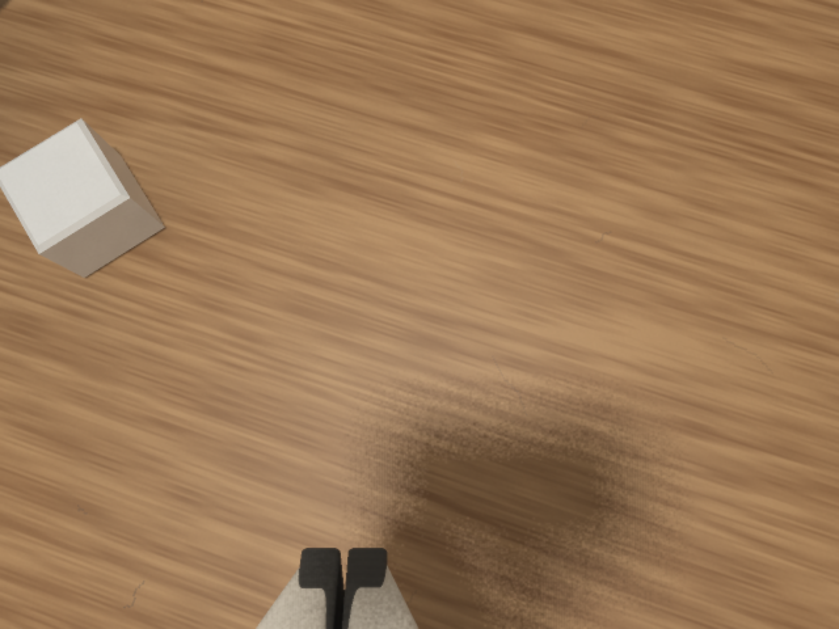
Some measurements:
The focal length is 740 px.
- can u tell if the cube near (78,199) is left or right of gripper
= left
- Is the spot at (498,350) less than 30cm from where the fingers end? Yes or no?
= yes
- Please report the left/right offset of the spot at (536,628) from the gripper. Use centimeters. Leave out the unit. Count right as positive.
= 4.2
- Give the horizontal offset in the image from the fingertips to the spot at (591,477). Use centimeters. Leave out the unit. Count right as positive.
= 5.9
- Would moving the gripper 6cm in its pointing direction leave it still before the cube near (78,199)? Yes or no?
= yes
